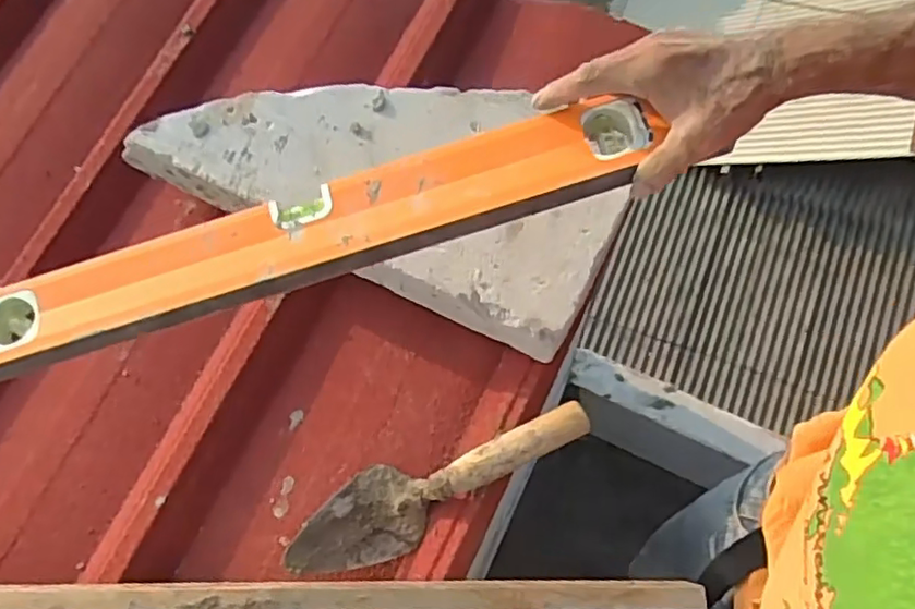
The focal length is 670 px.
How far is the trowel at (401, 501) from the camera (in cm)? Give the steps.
Edges: (282, 564), (585, 412)
Actual size: about 29.0 cm
Size in the image = sqrt((585 - 282)^2 + (564 - 412)^2) = 339 px
Distance from the camera = focal length * actual size / size in the image = 670 * 29.0 / 339 = 57.3 cm
